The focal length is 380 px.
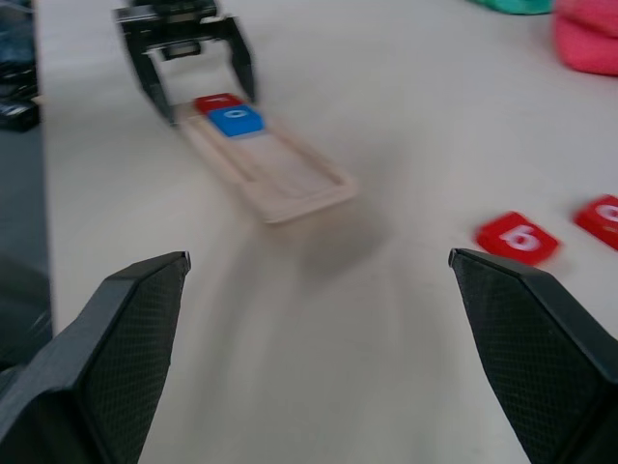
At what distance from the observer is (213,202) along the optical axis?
0.226 meters

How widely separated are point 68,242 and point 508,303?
0.703 feet

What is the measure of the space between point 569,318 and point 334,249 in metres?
0.138

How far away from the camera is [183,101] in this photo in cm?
31.3

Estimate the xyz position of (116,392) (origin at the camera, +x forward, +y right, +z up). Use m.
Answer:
(0.062, -0.031, -0.026)

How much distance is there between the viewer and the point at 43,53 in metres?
0.405

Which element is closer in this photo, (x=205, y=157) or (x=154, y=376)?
(x=154, y=376)

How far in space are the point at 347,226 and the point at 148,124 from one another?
0.591 ft

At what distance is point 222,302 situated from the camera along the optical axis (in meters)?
0.176

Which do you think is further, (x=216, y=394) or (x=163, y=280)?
(x=216, y=394)

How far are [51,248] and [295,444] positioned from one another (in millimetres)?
165

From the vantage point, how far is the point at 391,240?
8.06 inches

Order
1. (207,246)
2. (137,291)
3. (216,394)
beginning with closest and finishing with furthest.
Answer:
(137,291)
(216,394)
(207,246)

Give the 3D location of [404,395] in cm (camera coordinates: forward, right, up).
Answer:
(14.1, 3.7, -6.1)

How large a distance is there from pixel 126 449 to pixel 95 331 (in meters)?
0.022

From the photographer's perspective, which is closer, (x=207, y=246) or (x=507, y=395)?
(x=507, y=395)

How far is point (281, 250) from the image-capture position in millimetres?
199

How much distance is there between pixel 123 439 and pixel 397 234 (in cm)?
16.9

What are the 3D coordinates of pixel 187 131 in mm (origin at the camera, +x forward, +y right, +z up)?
(274, -84, 72)

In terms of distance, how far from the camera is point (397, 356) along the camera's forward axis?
15.5cm

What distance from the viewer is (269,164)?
0.819 feet

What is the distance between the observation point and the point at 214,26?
0.303 metres

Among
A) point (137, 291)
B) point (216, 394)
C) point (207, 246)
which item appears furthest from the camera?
point (207, 246)
